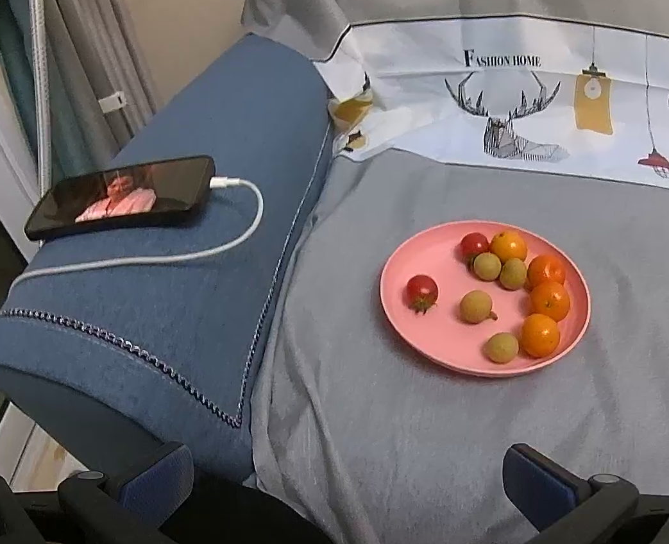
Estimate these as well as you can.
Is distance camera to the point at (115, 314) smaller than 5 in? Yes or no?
no

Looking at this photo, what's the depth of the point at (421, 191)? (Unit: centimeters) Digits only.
58.4

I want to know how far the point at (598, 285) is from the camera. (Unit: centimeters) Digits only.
44.2

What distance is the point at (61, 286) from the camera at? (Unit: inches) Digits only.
11.7

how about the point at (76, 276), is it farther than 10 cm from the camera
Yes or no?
yes

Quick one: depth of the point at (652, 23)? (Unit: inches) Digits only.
22.2

